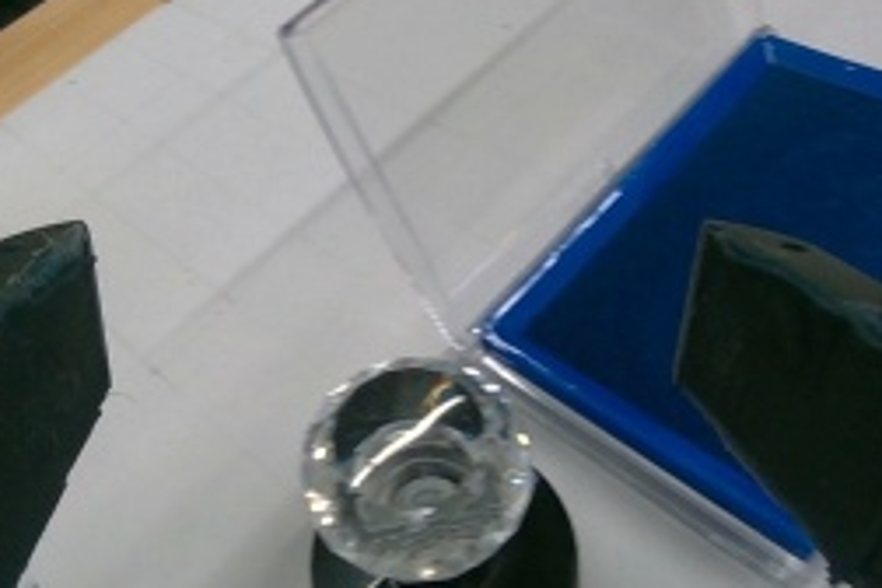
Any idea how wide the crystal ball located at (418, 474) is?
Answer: About 1.3 in.
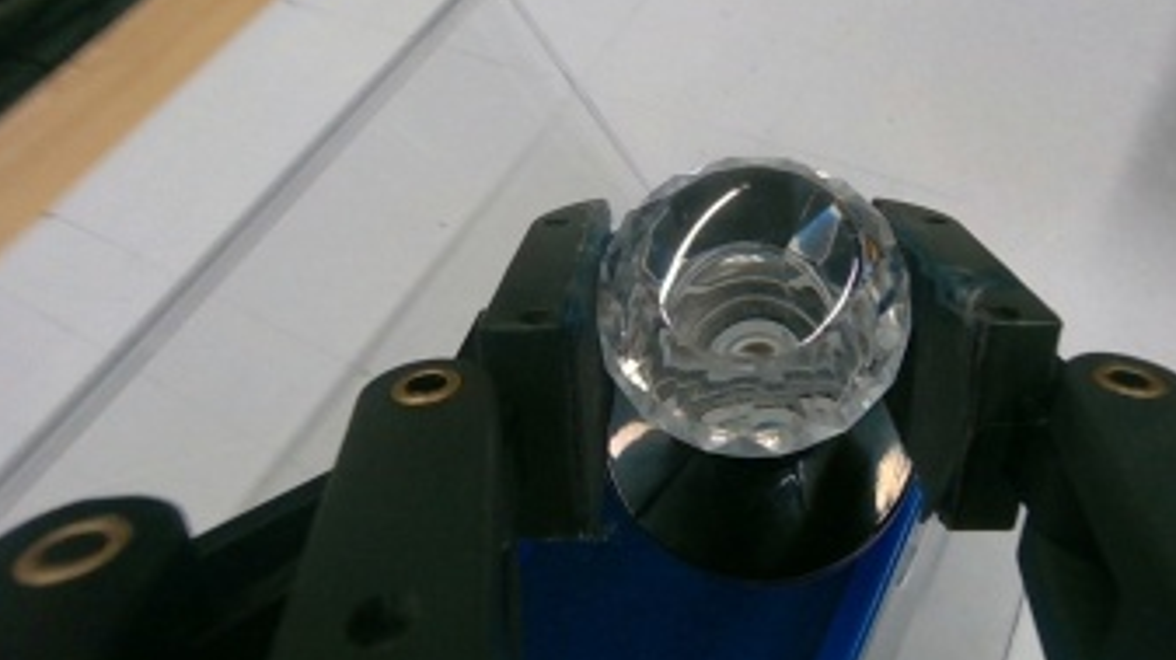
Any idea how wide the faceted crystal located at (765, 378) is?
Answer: About 1.5 in.
